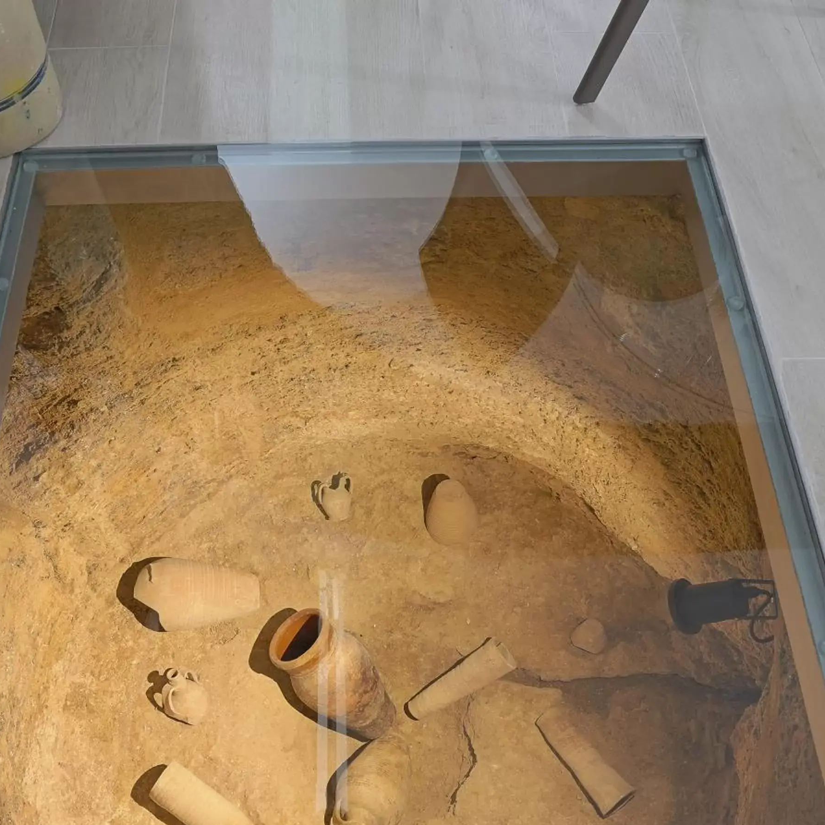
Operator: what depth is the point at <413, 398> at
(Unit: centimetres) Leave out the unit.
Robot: 339.4
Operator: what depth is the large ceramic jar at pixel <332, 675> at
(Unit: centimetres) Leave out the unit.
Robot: 297.2
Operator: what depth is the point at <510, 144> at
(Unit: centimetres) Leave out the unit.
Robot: 327.6
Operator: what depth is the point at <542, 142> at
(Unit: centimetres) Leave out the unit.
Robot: 328.5
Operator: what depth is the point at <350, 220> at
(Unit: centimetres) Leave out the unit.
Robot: 325.0
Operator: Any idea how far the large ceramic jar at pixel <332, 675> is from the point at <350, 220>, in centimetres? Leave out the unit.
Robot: 125.7
